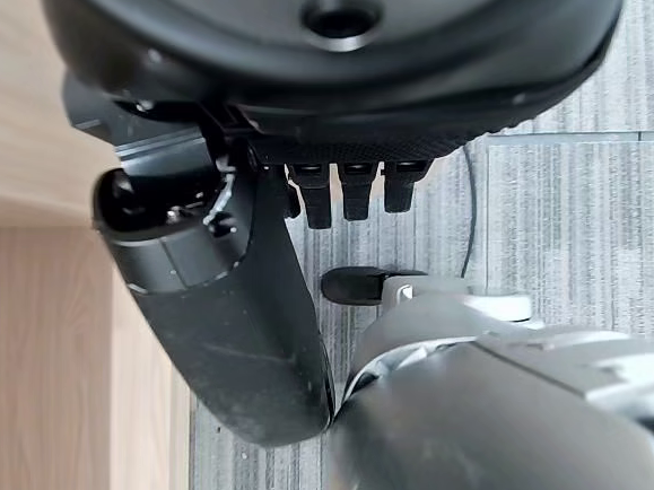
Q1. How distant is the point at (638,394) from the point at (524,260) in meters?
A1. approximately 0.529 meters

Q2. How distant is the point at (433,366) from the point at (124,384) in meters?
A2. approximately 0.545 meters

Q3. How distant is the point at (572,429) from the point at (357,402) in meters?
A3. approximately 0.066 meters

